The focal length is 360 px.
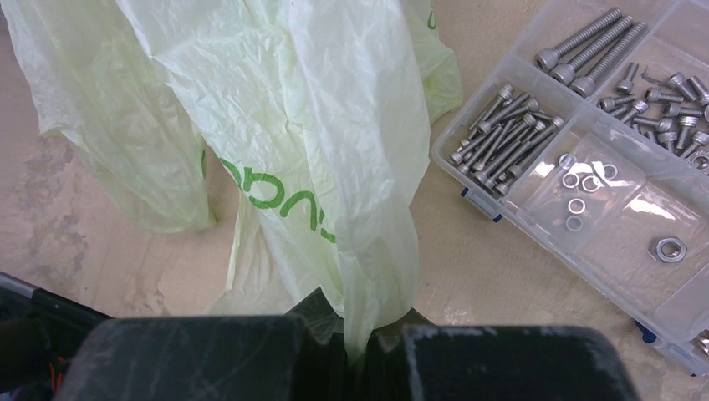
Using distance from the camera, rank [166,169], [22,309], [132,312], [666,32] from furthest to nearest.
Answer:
[22,309], [132,312], [166,169], [666,32]

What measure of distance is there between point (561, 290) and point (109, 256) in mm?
376

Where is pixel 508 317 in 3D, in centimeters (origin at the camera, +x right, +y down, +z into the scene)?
(9.2, 7.0, 22.5)

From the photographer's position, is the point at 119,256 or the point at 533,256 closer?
the point at 533,256

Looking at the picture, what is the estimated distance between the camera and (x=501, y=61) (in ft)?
0.716

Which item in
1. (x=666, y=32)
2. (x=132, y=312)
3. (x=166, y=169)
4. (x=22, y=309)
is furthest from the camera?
(x=22, y=309)

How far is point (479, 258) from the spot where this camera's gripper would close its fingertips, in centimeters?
11.3

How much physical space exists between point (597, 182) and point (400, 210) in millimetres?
175

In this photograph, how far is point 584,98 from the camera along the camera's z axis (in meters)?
0.203

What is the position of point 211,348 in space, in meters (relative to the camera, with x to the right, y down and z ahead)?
(-0.013, 0.013, 0.032)

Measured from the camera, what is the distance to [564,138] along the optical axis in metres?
0.209

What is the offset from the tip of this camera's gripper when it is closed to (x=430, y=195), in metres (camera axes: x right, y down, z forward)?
(0.047, -0.033, 0.092)

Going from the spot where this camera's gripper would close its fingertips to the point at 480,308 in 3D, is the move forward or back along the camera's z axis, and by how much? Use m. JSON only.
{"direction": "forward", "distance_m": 0.083}

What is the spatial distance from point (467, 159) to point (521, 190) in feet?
0.120

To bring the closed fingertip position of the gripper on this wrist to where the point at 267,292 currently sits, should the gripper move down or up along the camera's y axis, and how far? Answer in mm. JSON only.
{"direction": "down", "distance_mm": 41}

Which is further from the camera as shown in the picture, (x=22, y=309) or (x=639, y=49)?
(x=22, y=309)

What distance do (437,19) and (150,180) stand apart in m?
0.224

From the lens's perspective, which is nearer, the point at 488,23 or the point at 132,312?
the point at 488,23

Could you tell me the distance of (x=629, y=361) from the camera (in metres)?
0.205

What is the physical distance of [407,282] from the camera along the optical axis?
0.089 meters

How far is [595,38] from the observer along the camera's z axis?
206 millimetres

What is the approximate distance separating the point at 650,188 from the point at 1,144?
0.583 m

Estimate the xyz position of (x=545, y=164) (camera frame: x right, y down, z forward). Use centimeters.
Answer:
(10.9, -2.4, 21.3)

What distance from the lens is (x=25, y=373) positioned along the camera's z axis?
322 millimetres

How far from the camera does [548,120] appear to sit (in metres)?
0.210

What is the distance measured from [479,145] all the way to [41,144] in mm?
425

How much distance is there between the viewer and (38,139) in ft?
1.204
